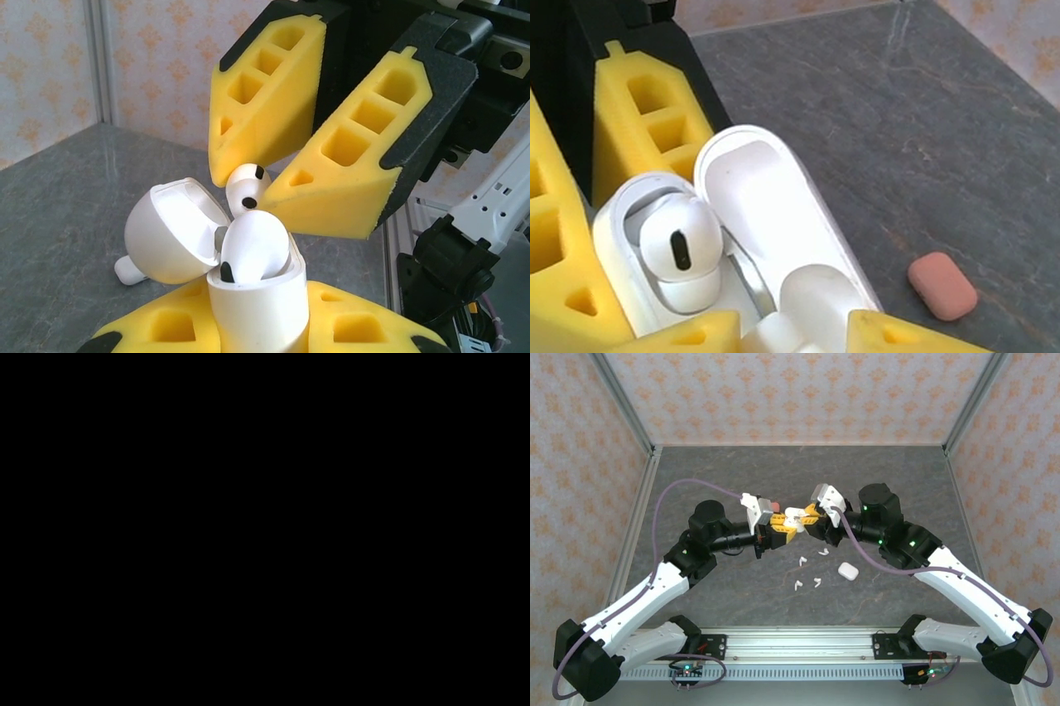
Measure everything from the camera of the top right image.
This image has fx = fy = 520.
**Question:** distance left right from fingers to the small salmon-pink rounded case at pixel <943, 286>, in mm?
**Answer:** The horizontal offset in the image from the tool tip to the small salmon-pink rounded case at pixel <943, 286> is 127 mm to the right.

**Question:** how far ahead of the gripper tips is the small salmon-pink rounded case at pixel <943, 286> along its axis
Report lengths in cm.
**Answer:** Looking down the gripper's axis, the fingertips are behind the small salmon-pink rounded case at pixel <943, 286> by 27.7 cm.

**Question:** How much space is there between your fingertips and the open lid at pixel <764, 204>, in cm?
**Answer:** The gap between the jaw tips and the open lid at pixel <764, 204> is about 2.5 cm.

